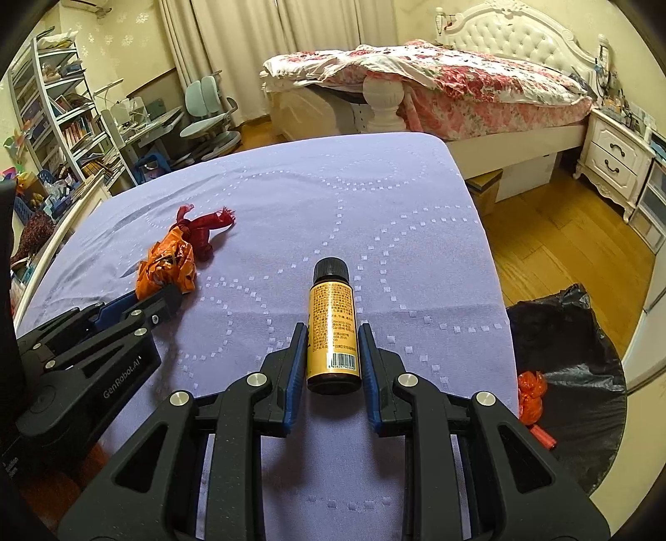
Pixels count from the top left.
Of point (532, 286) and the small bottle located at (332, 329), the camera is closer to the small bottle located at (332, 329).
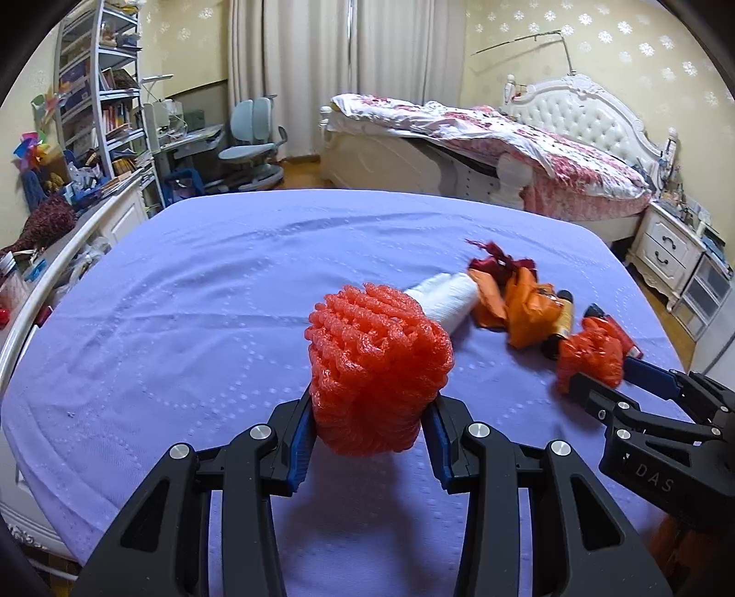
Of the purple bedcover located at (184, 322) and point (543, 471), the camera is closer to point (543, 471).
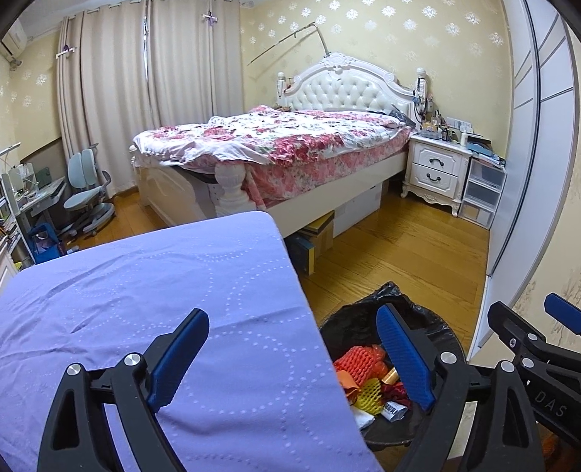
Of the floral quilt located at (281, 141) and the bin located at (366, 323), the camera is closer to the bin.
